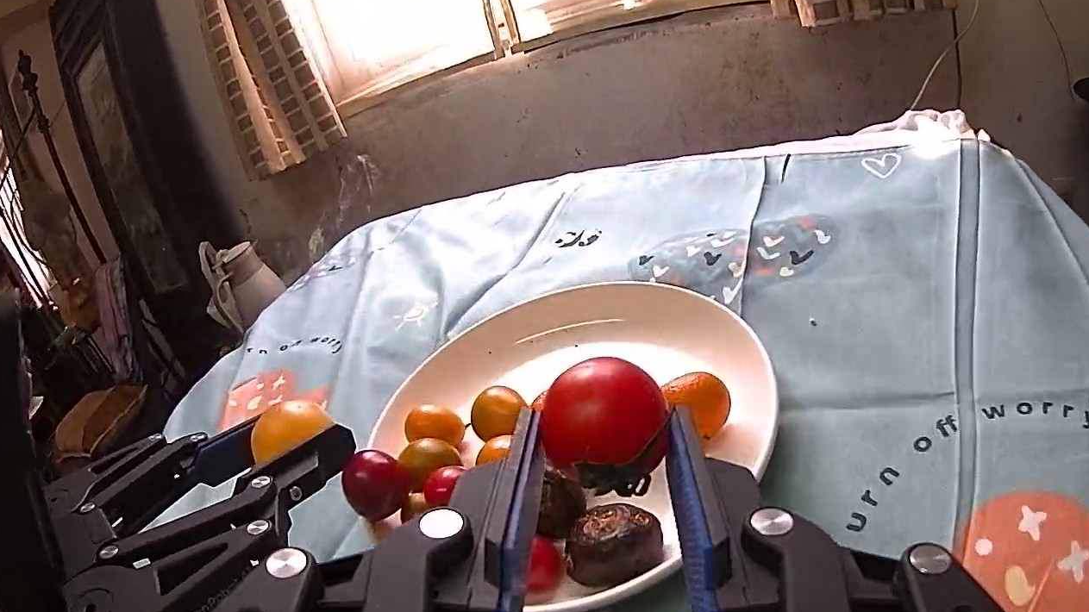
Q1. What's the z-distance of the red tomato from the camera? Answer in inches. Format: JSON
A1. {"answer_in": 4.3}

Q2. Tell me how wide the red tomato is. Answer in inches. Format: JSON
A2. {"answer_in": 1.1}

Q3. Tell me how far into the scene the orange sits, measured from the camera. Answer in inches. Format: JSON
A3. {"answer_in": 6.8}

